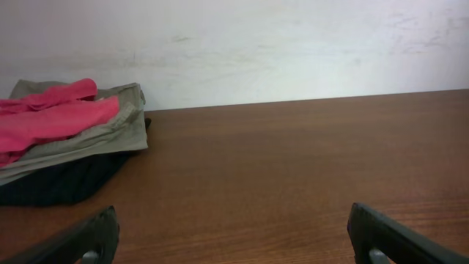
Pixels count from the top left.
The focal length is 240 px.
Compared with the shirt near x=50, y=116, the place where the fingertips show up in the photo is lower.
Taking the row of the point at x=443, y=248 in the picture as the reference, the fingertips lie above it.
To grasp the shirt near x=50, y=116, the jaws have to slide left.
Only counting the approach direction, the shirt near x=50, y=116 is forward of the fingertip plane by 28.9 centimeters.
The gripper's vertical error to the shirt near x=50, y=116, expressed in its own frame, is 7.6 centimeters down.
